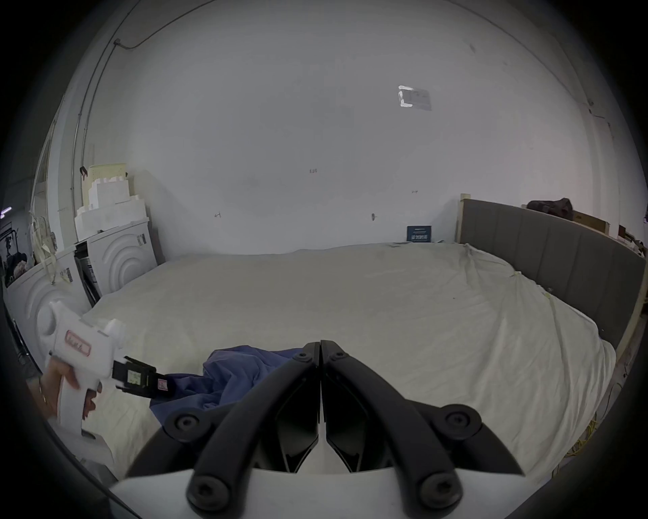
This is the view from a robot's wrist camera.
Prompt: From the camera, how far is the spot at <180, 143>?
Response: Its depth is about 91.8 cm.

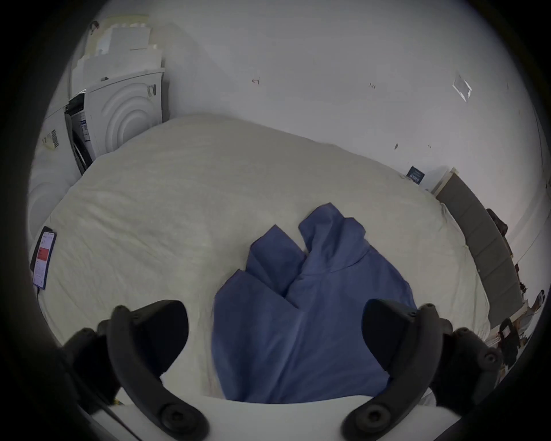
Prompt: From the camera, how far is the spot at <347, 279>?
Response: Its depth is about 29.6 cm.

